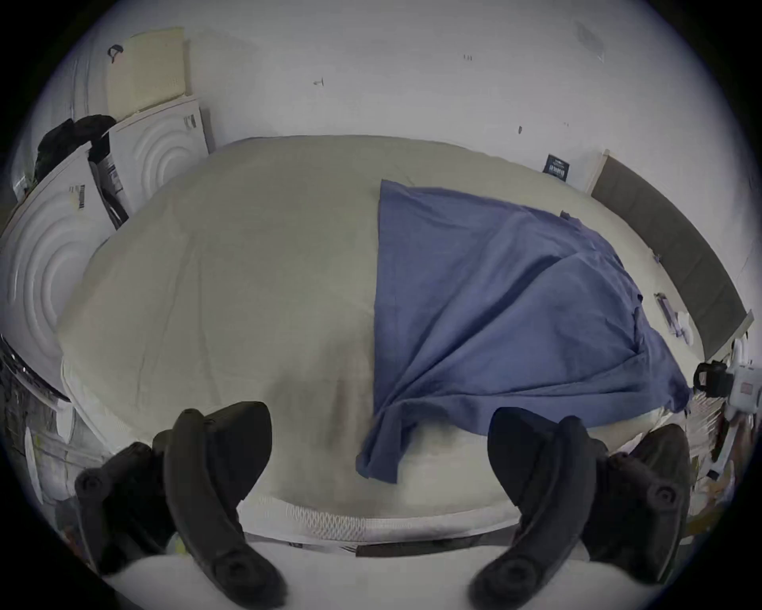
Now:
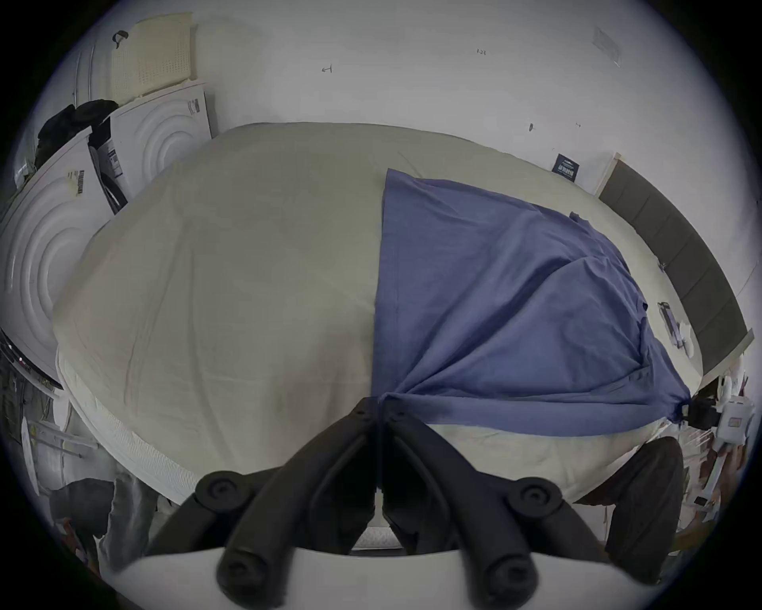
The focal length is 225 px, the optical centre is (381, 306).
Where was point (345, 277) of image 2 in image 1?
[345, 282]
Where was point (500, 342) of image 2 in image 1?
[492, 336]
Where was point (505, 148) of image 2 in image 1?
[496, 152]
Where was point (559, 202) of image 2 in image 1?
[550, 202]
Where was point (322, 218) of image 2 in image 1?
[321, 228]
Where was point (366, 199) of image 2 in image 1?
[362, 210]
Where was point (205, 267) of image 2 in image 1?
[212, 277]
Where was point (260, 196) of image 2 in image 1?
[262, 210]
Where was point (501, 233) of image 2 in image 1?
[491, 235]
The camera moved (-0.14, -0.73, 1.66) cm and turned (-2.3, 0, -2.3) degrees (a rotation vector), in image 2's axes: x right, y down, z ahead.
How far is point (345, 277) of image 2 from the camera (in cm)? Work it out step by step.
In image 1: (345, 282)
Lens distortion: small
Corrected for the turn = (345, 282) rotated by (2.3, 0, 2.3) degrees = (346, 271)
Disparity in y = 271 - 277 = -6 px, too small to triangulate
Estimated depth ≈ 22.1 cm
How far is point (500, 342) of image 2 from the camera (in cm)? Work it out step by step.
In image 1: (492, 336)
Lens distortion: too large to triangulate
Estimated depth ≈ 18.5 cm
